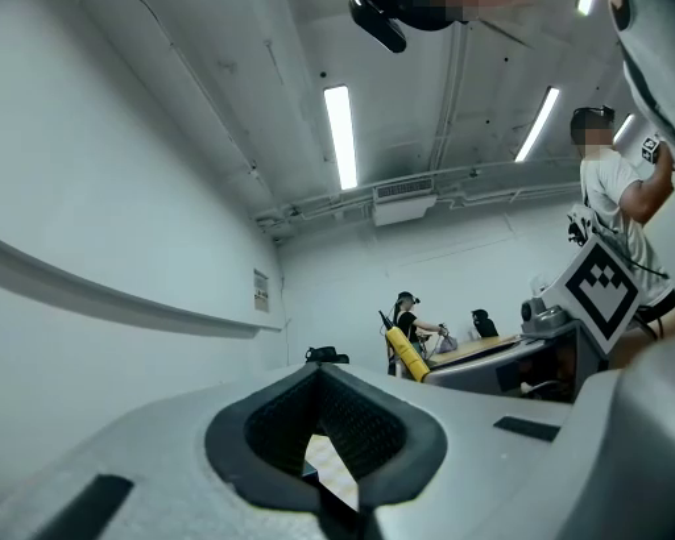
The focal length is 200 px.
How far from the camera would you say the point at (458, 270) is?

301.3 cm

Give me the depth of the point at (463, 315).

278.4 cm

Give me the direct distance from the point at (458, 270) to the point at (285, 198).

295.8 cm

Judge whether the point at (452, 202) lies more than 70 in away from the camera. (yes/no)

yes

